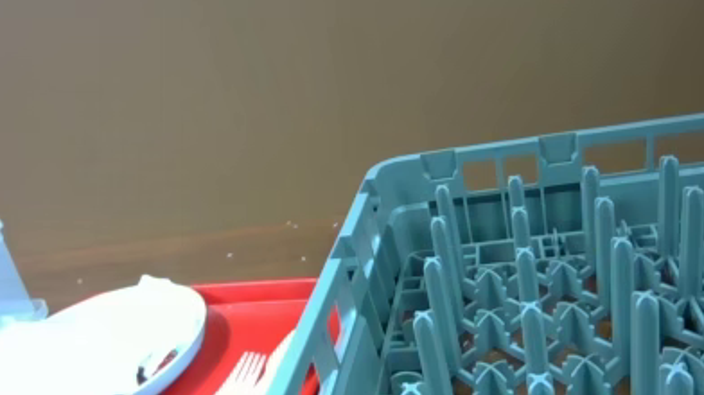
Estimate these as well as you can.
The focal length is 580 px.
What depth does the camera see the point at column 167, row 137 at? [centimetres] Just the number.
65.8

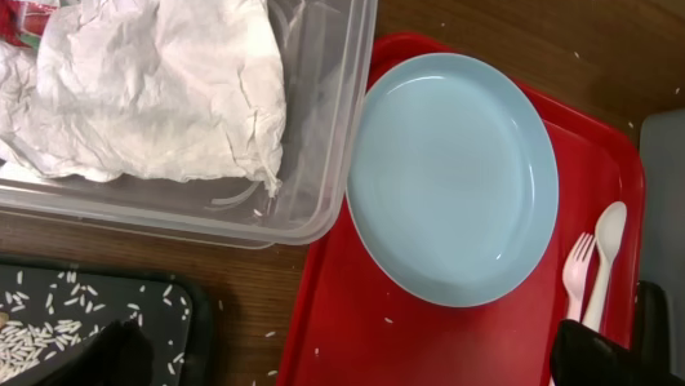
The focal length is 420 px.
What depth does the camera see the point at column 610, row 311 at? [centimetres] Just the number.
35.8

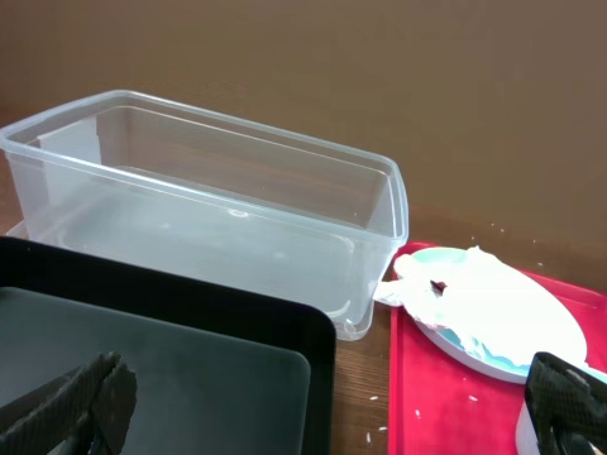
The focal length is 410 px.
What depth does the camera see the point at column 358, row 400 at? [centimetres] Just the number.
29.6

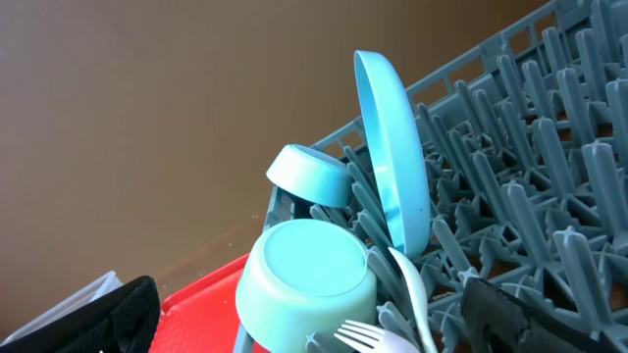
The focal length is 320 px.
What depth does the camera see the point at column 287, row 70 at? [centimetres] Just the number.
55.1

